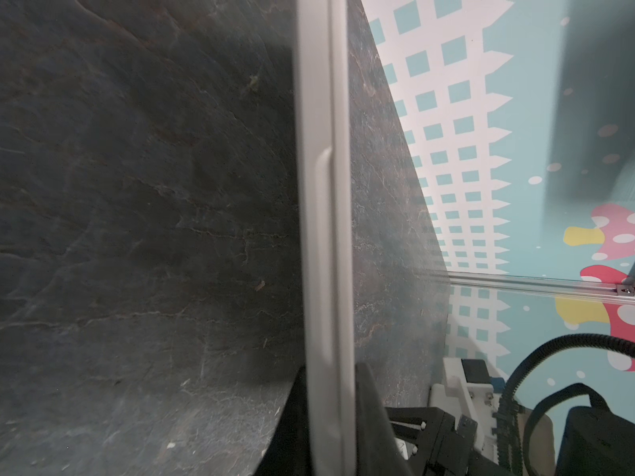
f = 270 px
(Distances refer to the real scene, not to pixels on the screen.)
Q1. What's the length of the vector from point (381, 302) to point (614, 121)? Answer in a sentence.
A1. That's roughly 422 millimetres.

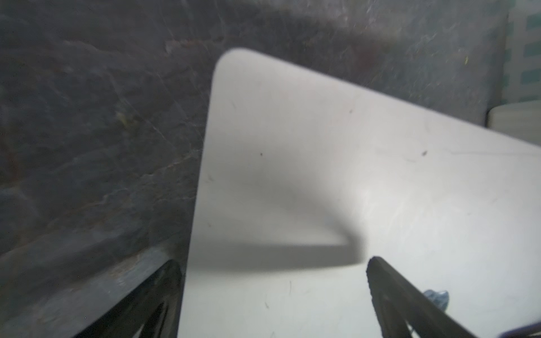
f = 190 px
Q2. What's the length of the vector from point (482, 79) to point (172, 158)? Answer in a sentence.
A2. That's roughly 603 millimetres.

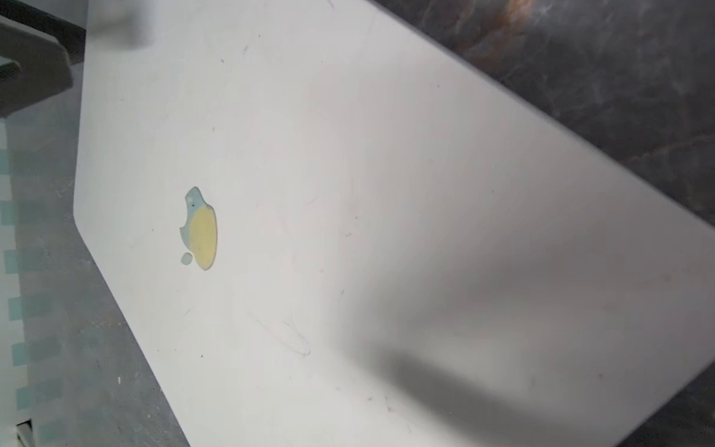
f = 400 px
Q3. What's the length of the vector from point (420, 129) to point (135, 163)? Answer in a sentence.
A3. That's roughly 181 millimetres.

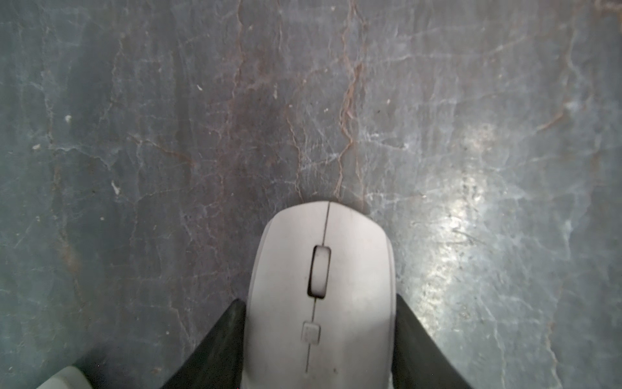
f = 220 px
Q4. What's the length of the vector from point (163, 358) to point (249, 309)? Answer in a sentence.
A4. That's roughly 87 millimetres.

